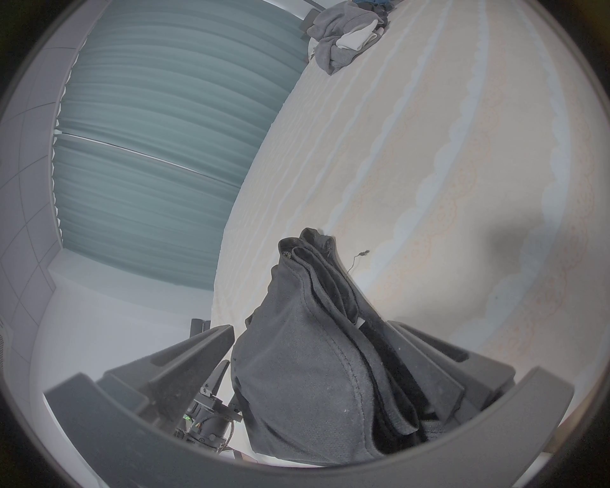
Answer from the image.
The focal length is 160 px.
Q1. how far away is the point at (258, 130) from the camera in this shot
Give it in cm.
A1. 123.2

Q2. Give me the range from the camera to the point at (445, 263). Give it in cm.
A2. 7.7

Q3. depth of the point at (270, 249)
Give it in cm.
A3. 30.0

Q4. I need to know: is the point at (392, 278) over 4.3 centimetres from the camera? (yes/no)
A4. yes

Q5. Give the depth of the point at (226, 116) relative to the camera. Give it in cm.
A5. 108.2

Q6. Quick one: depth of the point at (233, 123), in cm?
A6. 113.6

